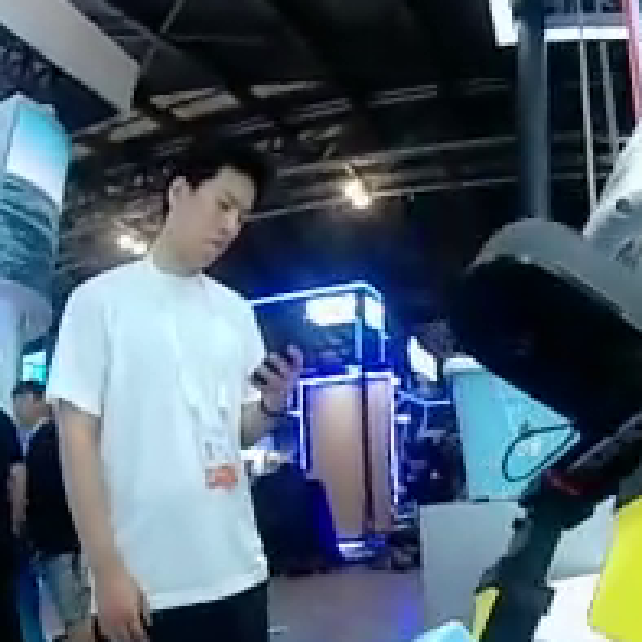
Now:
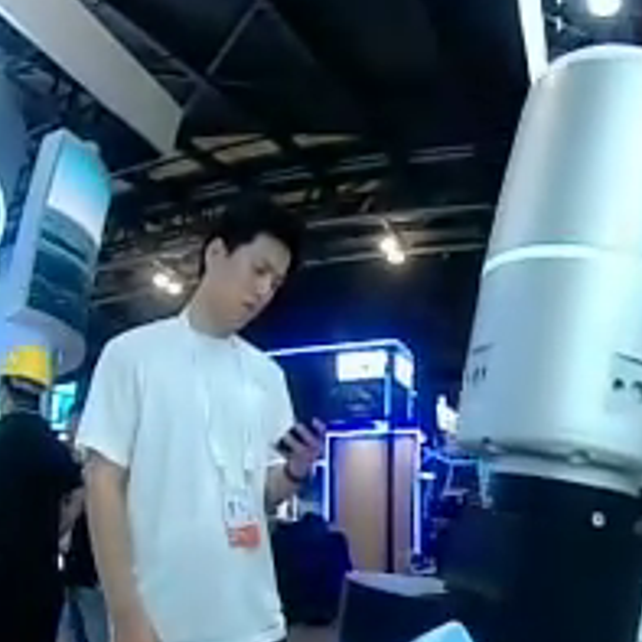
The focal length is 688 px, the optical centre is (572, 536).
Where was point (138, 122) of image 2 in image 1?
[94, 81]
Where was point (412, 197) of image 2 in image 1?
[375, 140]
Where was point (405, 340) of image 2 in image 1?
[374, 282]
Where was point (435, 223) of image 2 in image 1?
[400, 165]
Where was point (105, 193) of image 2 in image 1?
[64, 156]
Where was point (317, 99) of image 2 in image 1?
[275, 48]
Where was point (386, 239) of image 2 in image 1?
[350, 184]
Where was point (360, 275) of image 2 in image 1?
[325, 220]
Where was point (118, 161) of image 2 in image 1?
[76, 122]
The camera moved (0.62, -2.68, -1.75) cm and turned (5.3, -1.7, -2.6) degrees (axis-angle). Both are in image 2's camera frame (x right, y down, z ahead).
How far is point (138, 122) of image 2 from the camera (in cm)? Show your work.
Same point in image 1: (94, 81)
Lens distortion: too large to triangulate
Depth: about 259.4 cm
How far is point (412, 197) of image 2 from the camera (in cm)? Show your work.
Same point in image 1: (375, 140)
Lens distortion: too large to triangulate
Depth: about 508.6 cm
